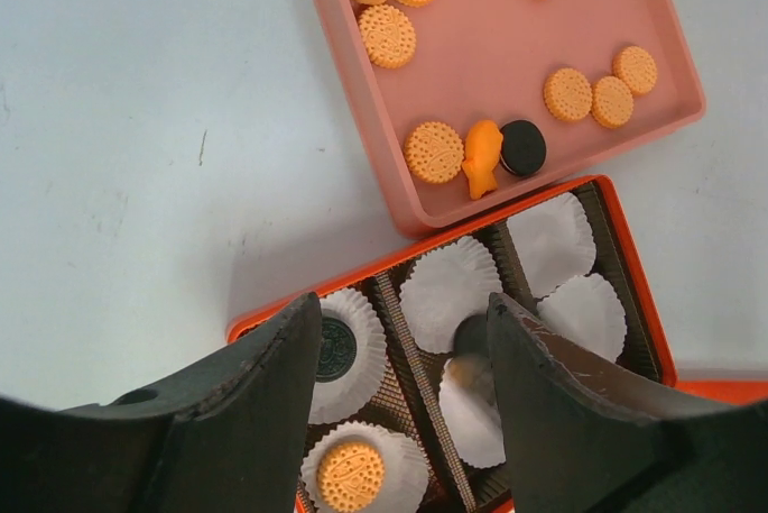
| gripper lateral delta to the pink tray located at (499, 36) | 3.2 inches right |
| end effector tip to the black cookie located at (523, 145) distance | 11.4 inches |
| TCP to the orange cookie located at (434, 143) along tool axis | 8.5 inches |
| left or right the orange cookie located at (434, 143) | Right |
